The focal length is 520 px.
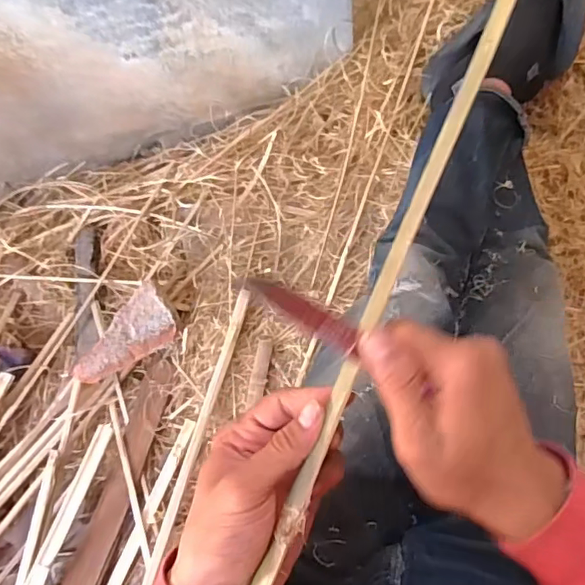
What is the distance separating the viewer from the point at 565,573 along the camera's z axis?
0.849 feet

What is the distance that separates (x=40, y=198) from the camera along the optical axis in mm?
1030

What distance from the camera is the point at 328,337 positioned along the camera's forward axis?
269 mm

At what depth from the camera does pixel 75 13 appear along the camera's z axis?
78.4 cm

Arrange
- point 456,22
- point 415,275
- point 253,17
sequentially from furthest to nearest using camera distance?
point 456,22 > point 253,17 > point 415,275

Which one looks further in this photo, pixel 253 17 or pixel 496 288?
pixel 253 17

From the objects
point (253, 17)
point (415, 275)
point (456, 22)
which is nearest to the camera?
point (415, 275)

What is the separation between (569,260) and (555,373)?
0.335 metres

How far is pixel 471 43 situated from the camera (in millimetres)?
905

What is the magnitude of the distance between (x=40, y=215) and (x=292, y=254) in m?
0.450

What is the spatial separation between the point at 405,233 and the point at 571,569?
0.210 meters

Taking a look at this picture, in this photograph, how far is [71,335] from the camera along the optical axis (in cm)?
94.2

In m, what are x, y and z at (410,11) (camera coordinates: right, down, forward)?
(0.209, -0.460, 0.928)

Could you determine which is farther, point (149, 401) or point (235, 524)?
point (149, 401)

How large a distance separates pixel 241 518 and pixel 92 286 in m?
0.778

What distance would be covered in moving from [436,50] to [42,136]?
0.680m

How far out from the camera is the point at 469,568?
0.431 m

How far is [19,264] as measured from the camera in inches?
39.10

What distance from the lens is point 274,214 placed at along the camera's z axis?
92.9 cm

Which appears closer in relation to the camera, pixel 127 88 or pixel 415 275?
pixel 415 275

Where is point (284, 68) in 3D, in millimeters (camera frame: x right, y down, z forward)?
(-2, -364, 945)

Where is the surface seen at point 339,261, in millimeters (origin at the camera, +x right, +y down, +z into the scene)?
(88, -43, 890)

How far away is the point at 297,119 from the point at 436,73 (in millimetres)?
250
